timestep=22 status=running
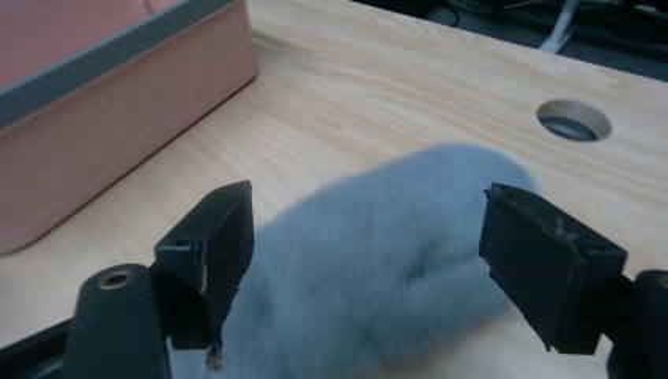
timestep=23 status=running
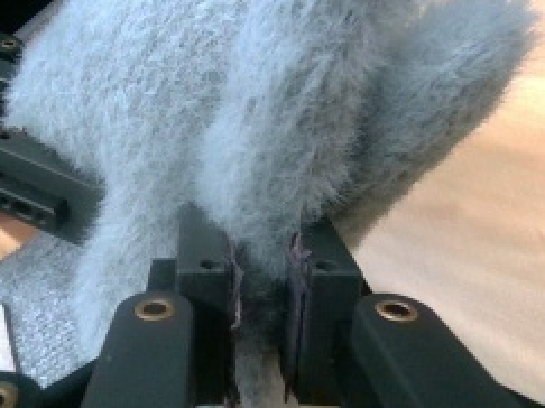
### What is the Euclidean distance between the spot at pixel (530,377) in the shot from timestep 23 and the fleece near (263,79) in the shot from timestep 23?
~19 centimetres

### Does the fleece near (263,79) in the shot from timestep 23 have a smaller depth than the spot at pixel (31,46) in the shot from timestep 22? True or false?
True

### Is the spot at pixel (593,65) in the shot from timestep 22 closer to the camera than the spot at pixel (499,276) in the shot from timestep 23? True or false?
False

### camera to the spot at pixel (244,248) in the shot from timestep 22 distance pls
~9 centimetres

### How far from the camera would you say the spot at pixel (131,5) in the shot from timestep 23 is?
~11 centimetres

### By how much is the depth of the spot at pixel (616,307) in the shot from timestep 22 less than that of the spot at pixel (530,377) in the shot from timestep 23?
15 centimetres

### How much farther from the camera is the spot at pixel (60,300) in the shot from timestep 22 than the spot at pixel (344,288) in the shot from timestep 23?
11 centimetres

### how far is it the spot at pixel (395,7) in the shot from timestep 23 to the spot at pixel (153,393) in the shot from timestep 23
~7 centimetres

